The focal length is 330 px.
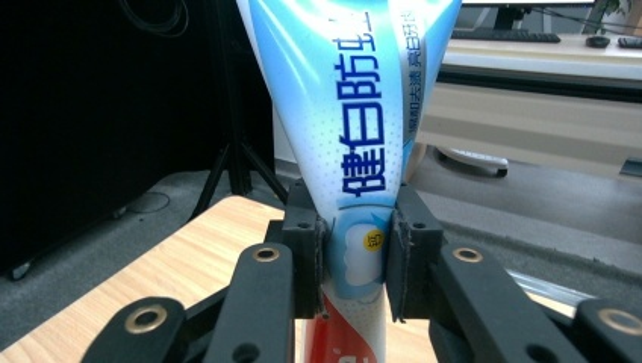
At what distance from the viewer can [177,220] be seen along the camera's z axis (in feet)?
4.759

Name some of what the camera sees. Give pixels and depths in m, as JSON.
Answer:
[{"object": "toothpaste tube", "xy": [356, 114], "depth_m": 0.075}]

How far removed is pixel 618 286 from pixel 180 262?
1465 mm

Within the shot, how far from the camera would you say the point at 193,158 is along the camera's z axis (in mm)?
1629

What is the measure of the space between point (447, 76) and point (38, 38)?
1.233 meters

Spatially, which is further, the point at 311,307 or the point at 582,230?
the point at 582,230

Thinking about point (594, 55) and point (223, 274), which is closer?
point (223, 274)

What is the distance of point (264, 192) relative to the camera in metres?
1.672

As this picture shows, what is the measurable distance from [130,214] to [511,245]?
164.8 cm

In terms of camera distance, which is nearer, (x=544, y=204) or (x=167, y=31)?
(x=167, y=31)

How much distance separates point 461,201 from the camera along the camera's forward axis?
5.276 feet

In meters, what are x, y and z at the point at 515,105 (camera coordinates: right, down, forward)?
(0.722, -0.283, 1.211)

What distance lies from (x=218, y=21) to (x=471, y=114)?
102.2cm

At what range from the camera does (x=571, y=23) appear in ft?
4.855

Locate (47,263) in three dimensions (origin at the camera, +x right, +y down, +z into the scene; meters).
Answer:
(-1.008, 0.306, 1.207)

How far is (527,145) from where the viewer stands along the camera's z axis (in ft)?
4.142

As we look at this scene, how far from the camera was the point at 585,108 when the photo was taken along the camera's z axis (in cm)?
111.6

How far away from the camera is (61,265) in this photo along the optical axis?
47.38 inches
